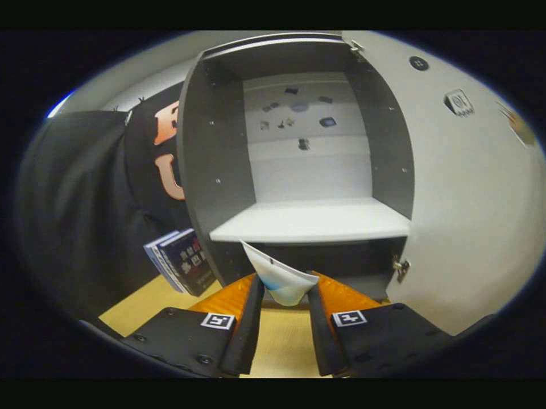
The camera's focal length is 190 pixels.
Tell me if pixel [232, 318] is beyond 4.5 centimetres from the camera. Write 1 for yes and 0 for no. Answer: 1
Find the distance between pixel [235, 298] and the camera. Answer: ~10.1 centimetres.
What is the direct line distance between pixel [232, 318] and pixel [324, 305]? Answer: ~5.1 centimetres.
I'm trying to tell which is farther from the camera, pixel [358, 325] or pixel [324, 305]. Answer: Pixel [324, 305].
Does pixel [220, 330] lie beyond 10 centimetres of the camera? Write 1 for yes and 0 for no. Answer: 0
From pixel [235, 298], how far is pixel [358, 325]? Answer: ~7.5 centimetres.
